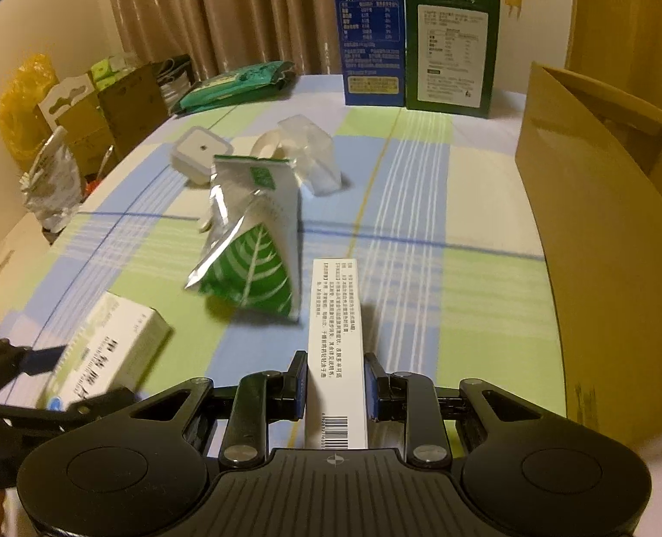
1. What's the z-distance of the spot at pixel (x=350, y=423) from the camera? (in cm)
10.5
2. Looking at this photo, what's the depth of the spot at pixel (x=593, y=299)? (in cm)
14.4
3. The spot at pixel (x=567, y=371) is how far from the camera? (in cm)
16.2
